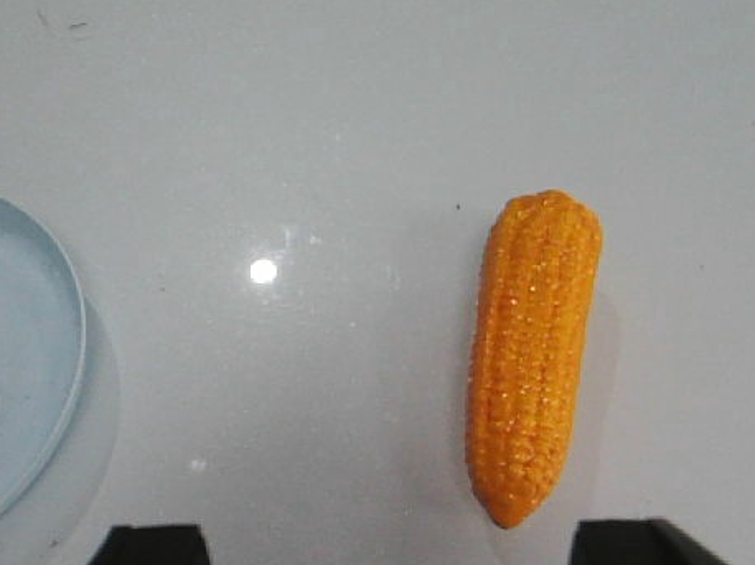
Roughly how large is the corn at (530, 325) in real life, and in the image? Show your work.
True size ≈ 13.3 cm
Endpoints: (499, 523), (552, 192)
Size in the image = √((552 − 499)² + (523 − 192)²) = 335 px
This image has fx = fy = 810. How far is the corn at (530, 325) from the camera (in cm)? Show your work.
Distance from the camera = focal length × true size ÷ size in the image = 810 × 13.3 ÷ 335 = 32.2 cm
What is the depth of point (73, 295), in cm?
36.5
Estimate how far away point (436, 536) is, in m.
0.31
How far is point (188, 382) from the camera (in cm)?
34.8
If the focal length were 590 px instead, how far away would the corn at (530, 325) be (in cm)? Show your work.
Distance from the camera = focal length × true size ÷ size in the image = 590 × 13.3 ÷ 335 = 23.4 cm
